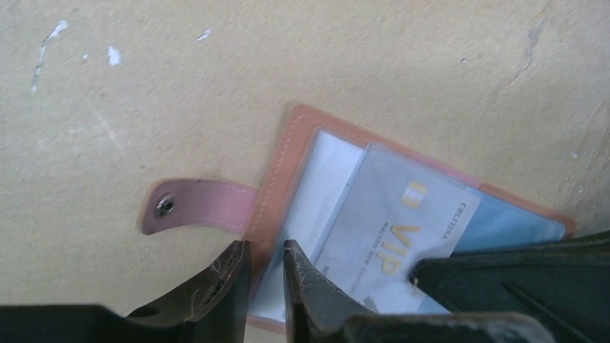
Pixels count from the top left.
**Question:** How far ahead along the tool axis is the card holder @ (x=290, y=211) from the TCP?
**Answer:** About 15 millimetres, forward only.

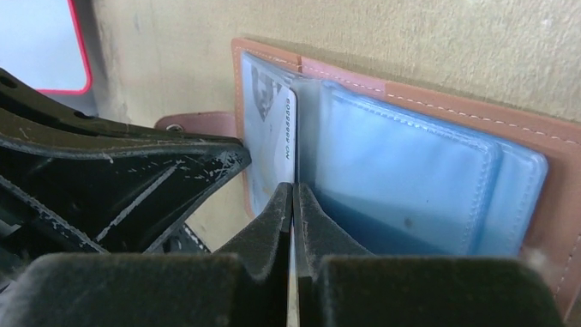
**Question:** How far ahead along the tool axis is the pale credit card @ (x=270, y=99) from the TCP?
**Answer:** About 32 millimetres, forward only.

